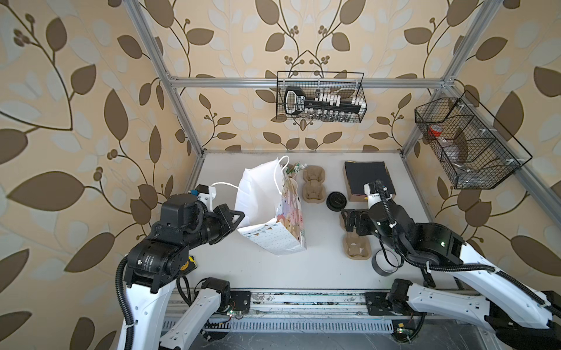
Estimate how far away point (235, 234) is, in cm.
54.7
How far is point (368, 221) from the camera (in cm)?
57.5
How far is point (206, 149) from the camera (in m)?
1.271
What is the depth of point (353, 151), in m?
1.256
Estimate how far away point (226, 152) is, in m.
1.236
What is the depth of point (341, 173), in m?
1.120
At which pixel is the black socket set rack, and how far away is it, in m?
(324, 104), 0.852 m
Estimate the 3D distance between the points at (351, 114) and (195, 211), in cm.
69.9
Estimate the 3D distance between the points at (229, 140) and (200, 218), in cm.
83.7
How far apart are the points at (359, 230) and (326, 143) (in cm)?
72.3
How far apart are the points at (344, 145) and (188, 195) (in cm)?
96.0
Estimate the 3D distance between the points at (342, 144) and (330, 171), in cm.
20.6
